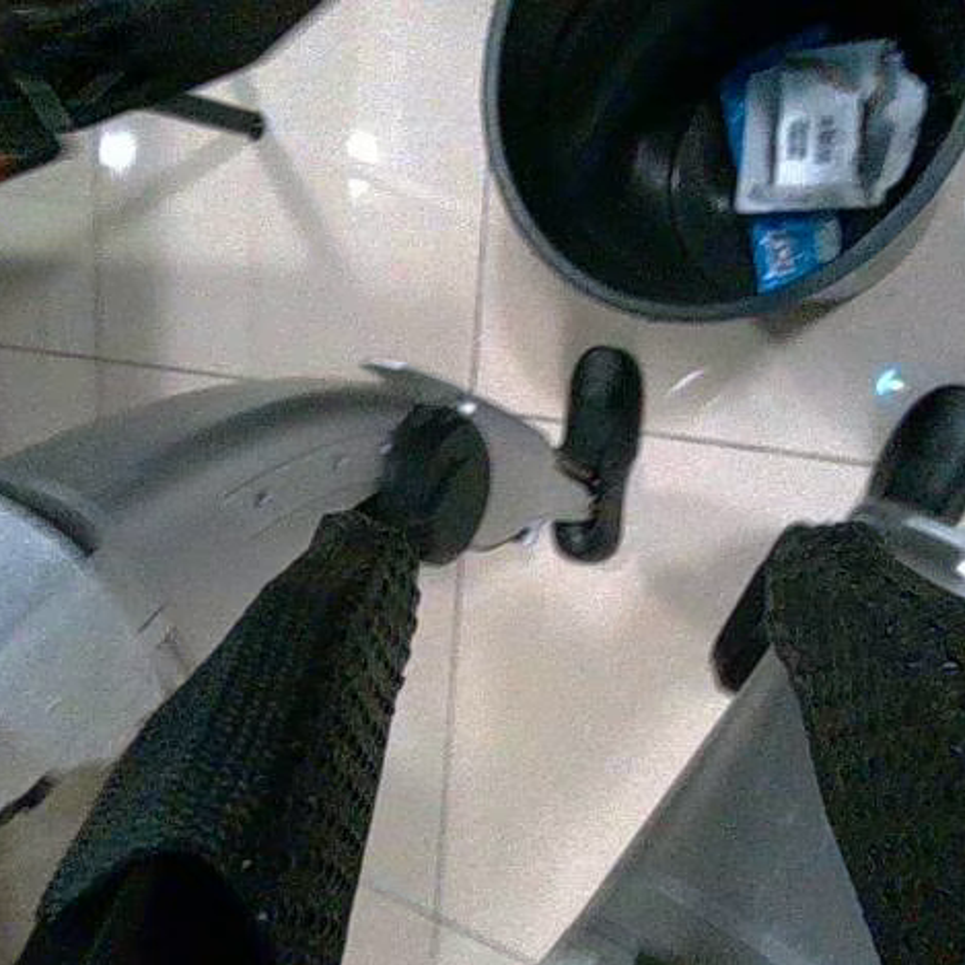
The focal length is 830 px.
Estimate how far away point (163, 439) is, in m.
0.265
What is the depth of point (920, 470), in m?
0.591
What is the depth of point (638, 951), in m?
0.126
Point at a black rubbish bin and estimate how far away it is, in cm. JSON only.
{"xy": [610, 159], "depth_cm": 59.5}
